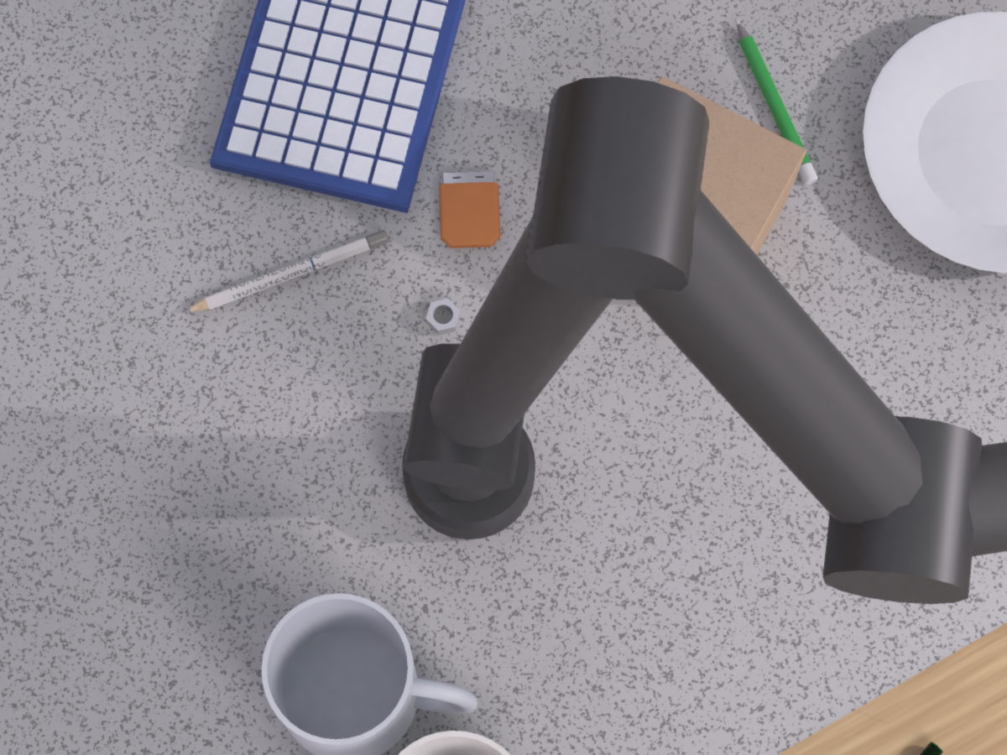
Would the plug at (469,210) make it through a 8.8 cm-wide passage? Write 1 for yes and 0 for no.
1
